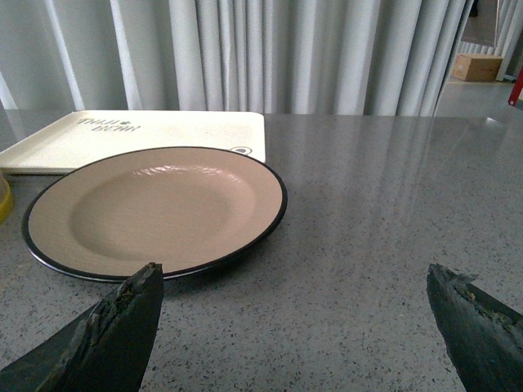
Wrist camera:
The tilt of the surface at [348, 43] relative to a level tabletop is 85 deg.
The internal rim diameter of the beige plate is 20.3 cm.
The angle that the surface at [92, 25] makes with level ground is 89 deg.
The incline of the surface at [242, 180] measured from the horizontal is 36 deg.
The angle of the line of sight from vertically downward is 61 deg.
